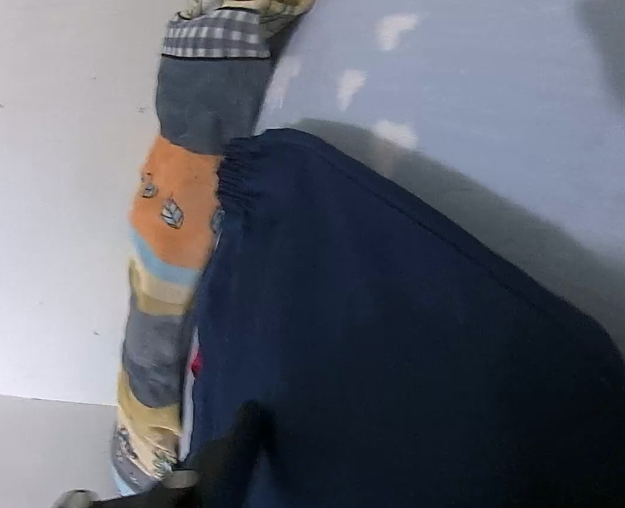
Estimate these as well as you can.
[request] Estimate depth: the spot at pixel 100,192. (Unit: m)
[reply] Roughly 0.817 m.
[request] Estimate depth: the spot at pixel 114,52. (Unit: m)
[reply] Roughly 0.690 m.
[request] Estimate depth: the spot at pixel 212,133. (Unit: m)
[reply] Roughly 0.395 m.
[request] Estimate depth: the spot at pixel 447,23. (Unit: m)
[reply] Roughly 0.122 m.
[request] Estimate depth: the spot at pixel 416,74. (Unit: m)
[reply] Roughly 0.137 m.
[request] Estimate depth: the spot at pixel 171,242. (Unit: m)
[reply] Roughly 0.456 m.
